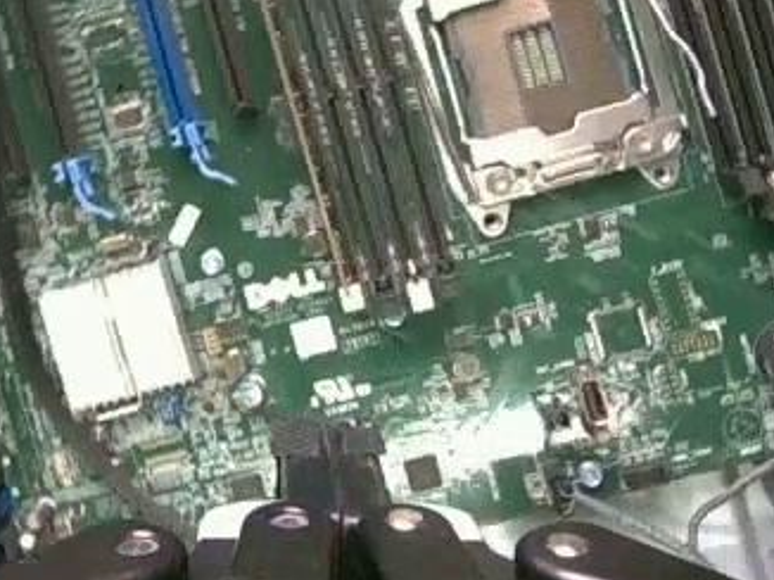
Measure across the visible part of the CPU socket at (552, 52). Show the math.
Real size ~ 7.0 cm
Edges: (421, 88), (637, 29)
Apparent size = sqrt((637 - 421)**2 + (88 - 29)**2) = 224 px
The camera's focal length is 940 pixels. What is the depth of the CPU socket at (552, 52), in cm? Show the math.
Distance = focal length * real size / apparent size = 940 * 7.0 / 224 = 29.4 cm
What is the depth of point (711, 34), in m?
0.296
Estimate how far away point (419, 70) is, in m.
0.308
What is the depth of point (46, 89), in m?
0.317
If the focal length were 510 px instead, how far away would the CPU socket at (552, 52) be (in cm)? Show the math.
Distance = focal length * real size / apparent size = 510 * 7.0 / 224 = 15.9 cm
